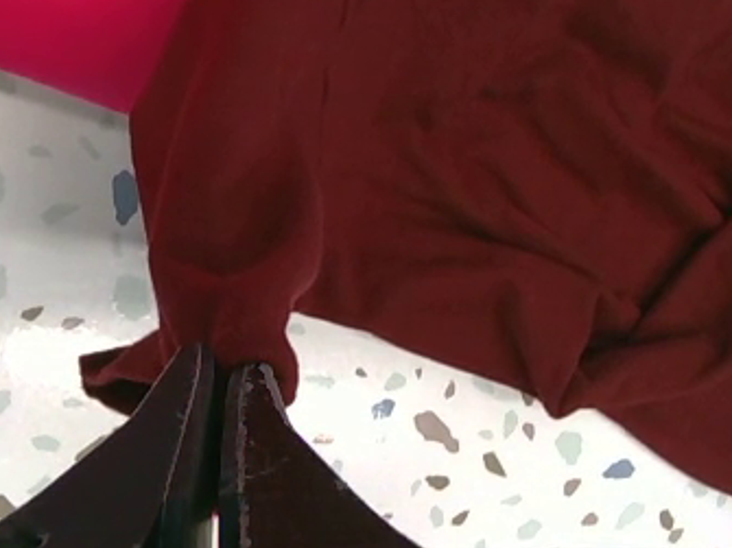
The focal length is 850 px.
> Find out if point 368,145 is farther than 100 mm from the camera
Yes
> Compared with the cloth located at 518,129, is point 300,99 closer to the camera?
Yes
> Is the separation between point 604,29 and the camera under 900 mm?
Yes
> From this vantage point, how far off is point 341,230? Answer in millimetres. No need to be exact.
362 mm
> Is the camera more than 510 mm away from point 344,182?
No
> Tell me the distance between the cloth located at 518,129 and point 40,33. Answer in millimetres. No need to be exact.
222 mm
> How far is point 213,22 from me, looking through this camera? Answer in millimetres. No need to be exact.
221 mm
